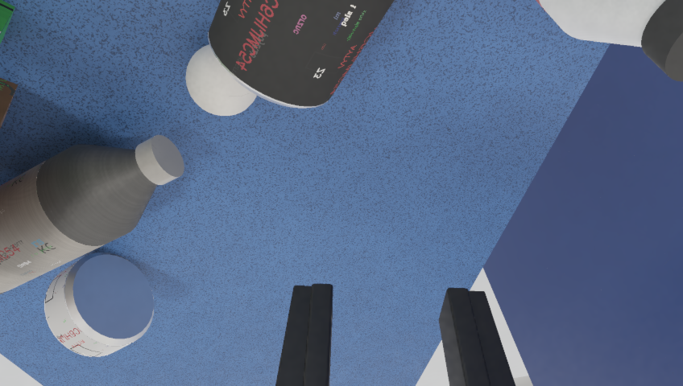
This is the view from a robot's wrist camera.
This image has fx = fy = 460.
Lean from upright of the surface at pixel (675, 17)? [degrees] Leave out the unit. 0
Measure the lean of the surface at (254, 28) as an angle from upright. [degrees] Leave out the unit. 50
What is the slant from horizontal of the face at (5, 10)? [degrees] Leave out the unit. 90
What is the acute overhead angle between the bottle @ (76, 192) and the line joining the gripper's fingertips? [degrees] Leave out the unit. 27
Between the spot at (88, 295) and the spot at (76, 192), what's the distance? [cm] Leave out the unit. 13.5
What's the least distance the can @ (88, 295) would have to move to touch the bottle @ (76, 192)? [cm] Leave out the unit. 2.2
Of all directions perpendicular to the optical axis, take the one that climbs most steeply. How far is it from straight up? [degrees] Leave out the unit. 39
